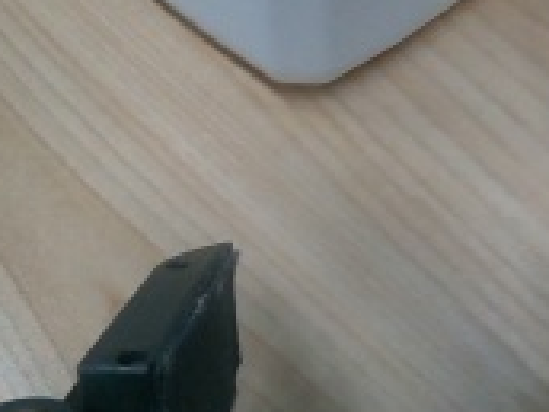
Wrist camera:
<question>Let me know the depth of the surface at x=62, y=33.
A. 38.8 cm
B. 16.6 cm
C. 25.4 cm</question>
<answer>B</answer>
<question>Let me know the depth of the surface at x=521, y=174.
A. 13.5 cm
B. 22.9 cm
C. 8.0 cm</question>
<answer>A</answer>
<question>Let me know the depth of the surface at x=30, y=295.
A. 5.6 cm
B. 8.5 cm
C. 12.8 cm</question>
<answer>C</answer>
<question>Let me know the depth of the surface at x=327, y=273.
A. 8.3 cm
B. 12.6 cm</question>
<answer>B</answer>
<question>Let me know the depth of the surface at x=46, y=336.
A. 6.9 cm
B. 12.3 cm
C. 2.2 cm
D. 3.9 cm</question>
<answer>B</answer>
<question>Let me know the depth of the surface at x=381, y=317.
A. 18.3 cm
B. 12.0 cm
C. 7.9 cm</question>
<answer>B</answer>
